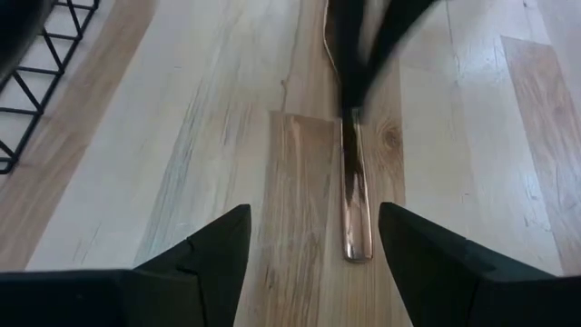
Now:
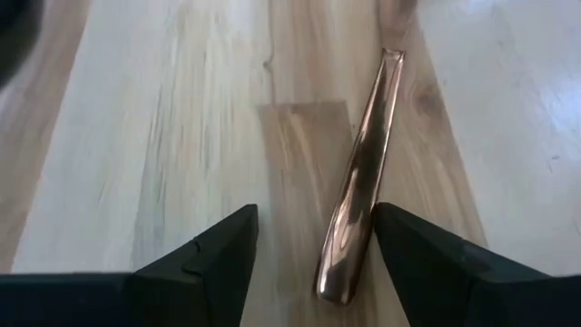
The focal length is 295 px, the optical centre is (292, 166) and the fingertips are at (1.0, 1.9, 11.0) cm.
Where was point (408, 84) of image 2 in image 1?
[381, 121]
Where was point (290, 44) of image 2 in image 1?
[303, 72]
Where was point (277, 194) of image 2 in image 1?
[272, 176]
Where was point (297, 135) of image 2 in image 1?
[294, 138]
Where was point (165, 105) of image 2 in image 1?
[202, 94]
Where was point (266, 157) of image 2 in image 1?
[269, 150]
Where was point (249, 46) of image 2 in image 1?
[273, 66]
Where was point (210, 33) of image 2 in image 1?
[246, 48]
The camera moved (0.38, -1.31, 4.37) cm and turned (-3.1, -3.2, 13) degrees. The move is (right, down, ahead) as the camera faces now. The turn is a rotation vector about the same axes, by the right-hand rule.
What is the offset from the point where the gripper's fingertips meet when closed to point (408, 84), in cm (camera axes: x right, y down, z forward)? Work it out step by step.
Match in image 1: (381, 121)
Lens distortion: small
Corrected for the turn = (381, 121) rotated by (3.1, 3.2, -13) degrees = (386, 82)
Parallax in x = 386 − 408 = -22 px
Pixels from centre = 386 − 292 = 94 px
Depth = (focal length × move right − pixels from centre × move ahead) ÷ parallax = (295 × 0.38 − 94 × 4.37) ÷ (-22) = (112.1 − 410.78) ÷ (-22) = -298.68 ÷ (-22) = 13.6 cm
Right of the camera = (x − centre x) × depth ÷ focal length = (408 − 292) × 13.6 ÷ 295 = 5.3 cm
Down from the camera = (y − centre y) × depth ÷ focal length = (84 − 166) × 13.6 ÷ 295 = -3.8 cm
Offset = (right, down, depth) − fingertips = (5.3, -3.8, 13.6) − (1.0, 1.9, 11.0) = (4.3, -5.7, 2.6) cm
If I closed now, would that point be between the fingertips? no
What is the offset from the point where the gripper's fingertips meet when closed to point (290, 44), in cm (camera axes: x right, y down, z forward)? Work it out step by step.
Match in image 1: (303, 72)
Lens distortion: small
Corrected for the turn = (303, 72) rotated by (3.1, 3.2, -13) degrees = (296, 52)
Parallax in y = 52 − 44 = 8 px, too small to triangulate
Depth ≈ 14.1 cm
Right of the camera = (x − centre x) × depth ÷ focal length = (290 − 292) × 14.1 ÷ 295 = -0.1 cm
Down from the camera = (y − centre y) × depth ÷ focal length = (44 − 166) × 14.1 ÷ 295 = -5.8 cm
Offset = (right, down, depth) − fingertips = (-0.1, -5.8, 14.1) − (1.0, 1.9, 11.0) = (-1.1, -7.7, 3.1) cm
If I closed now, would that point be between the fingertips? no
